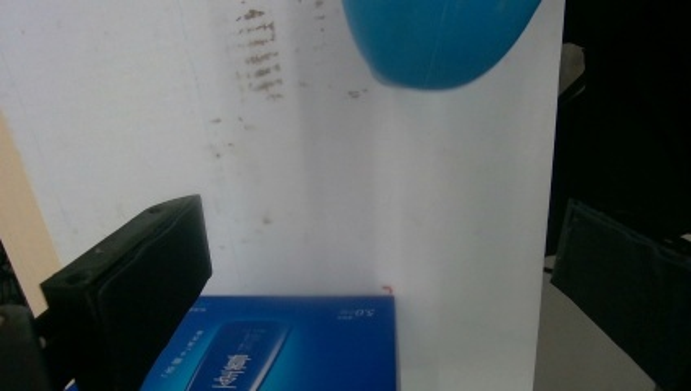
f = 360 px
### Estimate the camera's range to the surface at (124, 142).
I'd estimate 33.4 cm.

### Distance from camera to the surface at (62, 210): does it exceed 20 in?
No.

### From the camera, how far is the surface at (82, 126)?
Somewhere near 33.4 cm.

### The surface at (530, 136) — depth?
Depth: 29.4 cm.

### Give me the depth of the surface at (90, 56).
Depth: 31.2 cm.

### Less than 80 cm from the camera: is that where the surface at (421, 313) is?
Yes.

